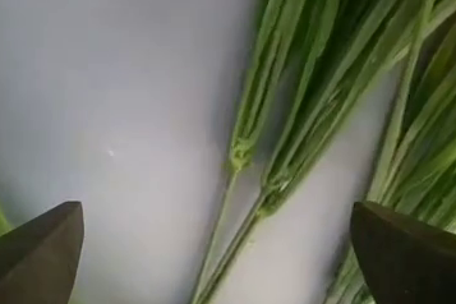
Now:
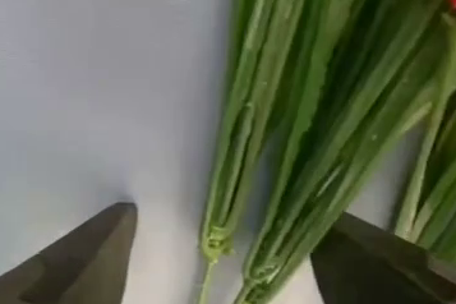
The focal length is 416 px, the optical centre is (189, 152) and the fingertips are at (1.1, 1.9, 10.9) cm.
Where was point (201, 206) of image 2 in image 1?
[230, 122]
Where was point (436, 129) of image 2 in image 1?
[415, 62]
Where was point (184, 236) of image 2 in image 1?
[213, 151]
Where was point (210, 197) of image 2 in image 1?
[239, 113]
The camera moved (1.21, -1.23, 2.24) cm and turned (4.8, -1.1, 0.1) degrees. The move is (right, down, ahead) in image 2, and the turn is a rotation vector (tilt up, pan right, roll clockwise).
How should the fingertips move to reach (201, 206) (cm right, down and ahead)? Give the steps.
Same point in image 1: (230, 122)
Lens distortion: small
Corrected for the turn = (230, 122) rotated by (-4.8, 1.1, -0.1) degrees = (238, 157)
Shift in y = 157 - 206 = -49 px
Pixels from centre = 157 - 152 = 5 px
Depth = (focal length * move down - pixels from centre * move ahead) / shift = (416 * (-1.23) - 5 * 2.24) / (-49) = (-511.68 - 11.2) / (-49) = -522.88 / (-49) = 10.7 cm
Right of the camera = (x - centre x) * depth / focal length = (201 - 189) * 10.7 / 416 = 0.3 cm
Down from the camera = (y - centre y) * depth / focal length = (206 - 152) * 10.7 / 416 = 1.4 cm
Offset = (right, down, depth) - fingertips = (0.3, 1.4, 10.7) - (1.1, 1.9, 10.9) = (-0.8, -0.5, -0.2) cm
Between the fingers? yes
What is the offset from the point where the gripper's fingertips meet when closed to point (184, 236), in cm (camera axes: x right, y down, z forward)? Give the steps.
Same point in image 1: (213, 151)
Lens distortion: small
Corrected for the turn = (213, 151) rotated by (-4.8, 1.1, -0.1) degrees = (221, 186)
Shift in y = 186 - 236 = -50 px
Pixels from centre = 186 - 152 = 34 px
Depth = (focal length * move down - pixels from centre * move ahead) / shift = (416 * (-1.23) - 34 * 2.24) / (-50) = (-511.68 - 76.16) / (-50) = -587.84 / (-50) = 11.8 cm
Right of the camera = (x - centre x) * depth / focal length = (184 - 189) * 11.8 / 416 = -0.1 cm
Down from the camera = (y - centre y) * depth / focal length = (236 - 152) * 11.8 / 416 = 2.4 cm
Offset = (right, down, depth) - fingertips = (-0.1, 2.4, 11.8) - (1.1, 1.9, 10.9) = (-1.2, 0.5, 0.9) cm
Between the fingers? maybe
